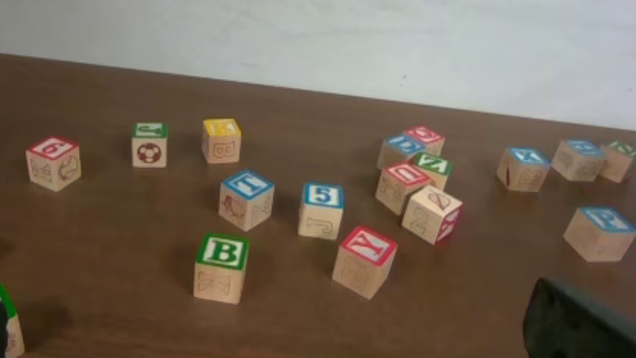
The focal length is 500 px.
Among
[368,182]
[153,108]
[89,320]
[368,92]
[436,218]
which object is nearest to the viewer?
[89,320]

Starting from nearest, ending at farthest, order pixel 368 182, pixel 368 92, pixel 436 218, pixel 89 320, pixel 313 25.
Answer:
pixel 89 320, pixel 436 218, pixel 368 182, pixel 313 25, pixel 368 92

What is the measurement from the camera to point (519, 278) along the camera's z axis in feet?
1.285

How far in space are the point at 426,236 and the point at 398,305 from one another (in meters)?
0.080

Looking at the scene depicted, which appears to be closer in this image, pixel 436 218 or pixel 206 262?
pixel 206 262

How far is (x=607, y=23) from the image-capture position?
1.937ft

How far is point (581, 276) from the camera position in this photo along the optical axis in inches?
16.01

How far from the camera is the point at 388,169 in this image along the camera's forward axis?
0.431 metres

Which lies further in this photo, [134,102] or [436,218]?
[134,102]

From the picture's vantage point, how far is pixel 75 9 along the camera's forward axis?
21.79 inches

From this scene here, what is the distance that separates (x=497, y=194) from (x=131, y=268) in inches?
13.19

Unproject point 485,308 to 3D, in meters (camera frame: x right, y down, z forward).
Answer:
(0.111, 0.087, 0.359)

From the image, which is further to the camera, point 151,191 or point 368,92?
point 368,92

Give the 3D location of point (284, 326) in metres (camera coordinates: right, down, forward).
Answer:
(-0.022, 0.091, 0.312)

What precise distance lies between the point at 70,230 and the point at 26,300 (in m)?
0.068

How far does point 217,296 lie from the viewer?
316mm

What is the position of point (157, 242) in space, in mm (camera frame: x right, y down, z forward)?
(-116, 47, 352)

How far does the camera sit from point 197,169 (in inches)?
17.21

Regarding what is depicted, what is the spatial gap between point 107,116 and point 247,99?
16.3 cm

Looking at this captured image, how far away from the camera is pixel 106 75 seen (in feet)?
1.885

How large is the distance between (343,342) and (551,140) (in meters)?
0.414

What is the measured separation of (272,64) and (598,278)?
0.393m

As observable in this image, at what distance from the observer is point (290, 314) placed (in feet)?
1.054
